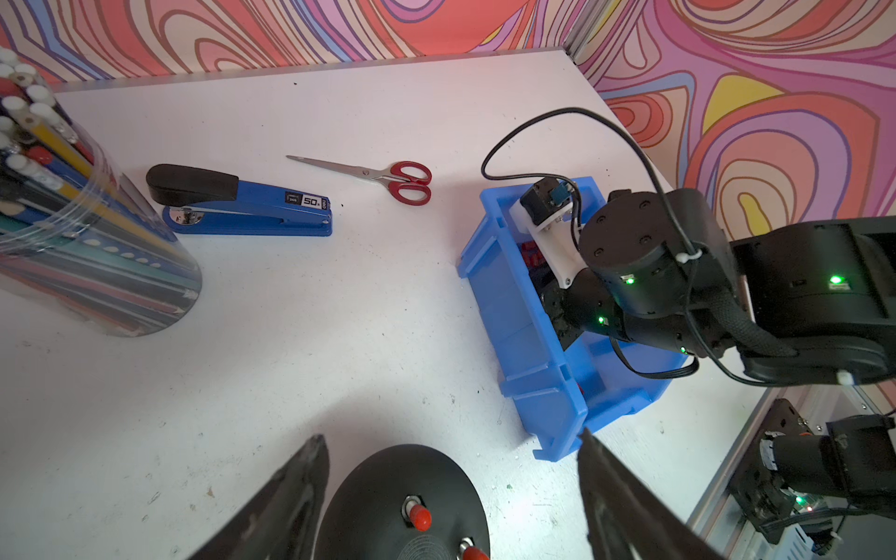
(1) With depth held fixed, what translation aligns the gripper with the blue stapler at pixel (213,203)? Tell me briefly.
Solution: 21.9 cm to the left and 1.3 cm up.
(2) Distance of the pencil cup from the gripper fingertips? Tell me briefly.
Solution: 24.0 cm from the fingertips.
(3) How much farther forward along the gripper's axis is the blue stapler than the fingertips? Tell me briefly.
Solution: Roughly 22.4 cm.
